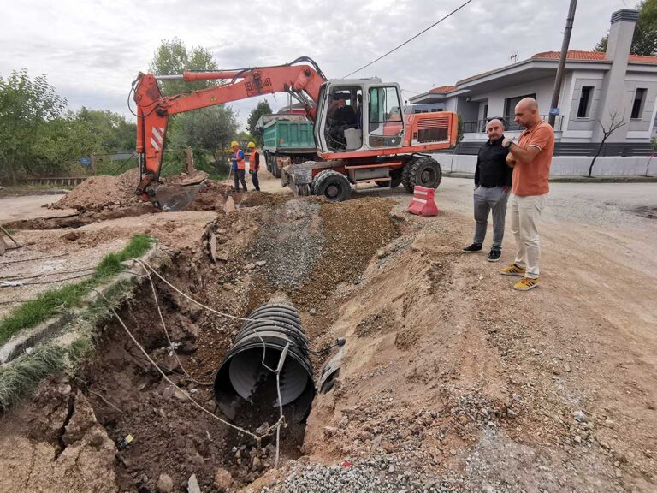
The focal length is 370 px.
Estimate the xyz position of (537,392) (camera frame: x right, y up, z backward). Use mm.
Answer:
(1438, -1003, -2537)

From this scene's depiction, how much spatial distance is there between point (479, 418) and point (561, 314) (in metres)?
1.74

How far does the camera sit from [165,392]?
413 centimetres

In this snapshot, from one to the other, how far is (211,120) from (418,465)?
24.7m

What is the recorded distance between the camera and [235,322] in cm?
577

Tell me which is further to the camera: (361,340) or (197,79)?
(197,79)

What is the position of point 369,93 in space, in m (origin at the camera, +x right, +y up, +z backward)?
(1.02, 3.82, -9.24)

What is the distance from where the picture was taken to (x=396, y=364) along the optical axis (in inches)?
134

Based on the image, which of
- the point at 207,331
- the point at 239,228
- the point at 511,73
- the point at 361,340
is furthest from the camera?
the point at 511,73

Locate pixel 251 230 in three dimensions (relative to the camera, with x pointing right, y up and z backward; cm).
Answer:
(-159, 33, -765)

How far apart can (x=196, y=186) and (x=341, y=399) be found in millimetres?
8454

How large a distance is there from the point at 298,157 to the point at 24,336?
15.9 meters

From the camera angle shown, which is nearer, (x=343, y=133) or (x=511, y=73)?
(x=343, y=133)

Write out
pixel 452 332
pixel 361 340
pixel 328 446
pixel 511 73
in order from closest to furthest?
pixel 328 446 < pixel 452 332 < pixel 361 340 < pixel 511 73

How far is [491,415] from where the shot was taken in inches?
92.3

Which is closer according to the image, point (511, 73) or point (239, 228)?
point (239, 228)

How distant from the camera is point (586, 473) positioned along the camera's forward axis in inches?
77.4

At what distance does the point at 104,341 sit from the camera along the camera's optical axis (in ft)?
12.8

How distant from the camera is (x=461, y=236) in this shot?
19.8ft

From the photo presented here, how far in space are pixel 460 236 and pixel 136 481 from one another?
5.23 meters

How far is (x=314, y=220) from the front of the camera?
7785 millimetres

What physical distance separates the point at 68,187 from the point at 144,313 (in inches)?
623

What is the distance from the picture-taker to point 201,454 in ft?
11.9
